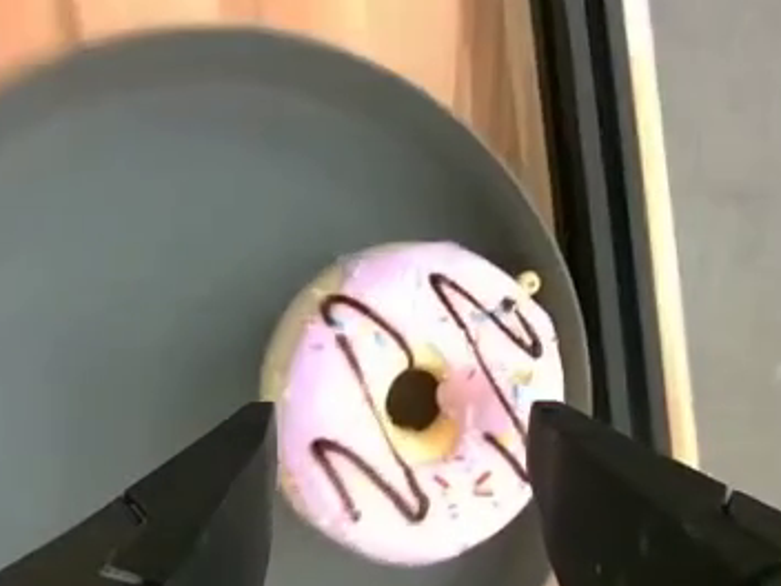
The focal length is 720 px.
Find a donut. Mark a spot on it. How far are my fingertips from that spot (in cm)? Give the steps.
Where the fingertips would meet: at (419, 442), depth ≈ 10.9 cm
Donut: at (409, 374), depth ≈ 18.8 cm
Forward = object depth - fingertip depth = 18.8 - 10.9 = 7.9 cm
Right of the fingertips ≈ 0.5 cm
Down from the fingertips ≈ -0.4 cm
Straight-line distance = √(forward² + right² + down²) = √(7.9² + 0.5² + (-0.4)²) = 7.9 cm
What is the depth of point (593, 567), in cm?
8.5
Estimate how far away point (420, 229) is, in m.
0.21
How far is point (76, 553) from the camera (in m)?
0.06
